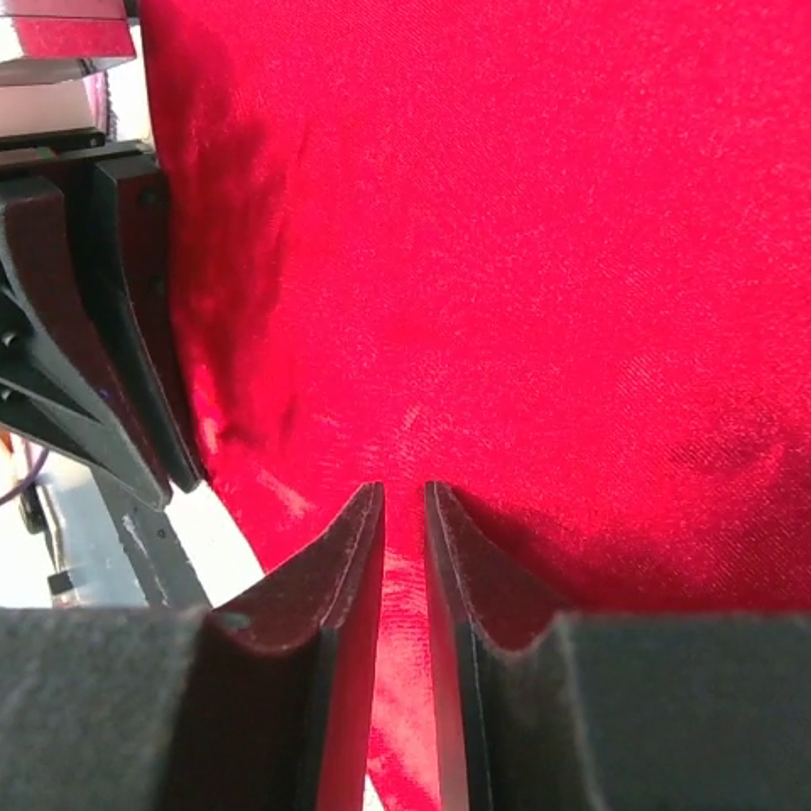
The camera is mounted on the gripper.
- What lateral correction lines the TCP up with the cloth at column 600, row 266?
- right 3.1 cm
